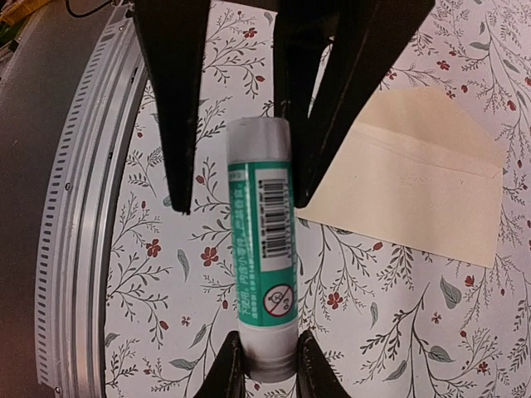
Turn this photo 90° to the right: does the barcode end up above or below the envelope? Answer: Above.
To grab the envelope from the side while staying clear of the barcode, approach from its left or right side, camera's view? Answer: Right.
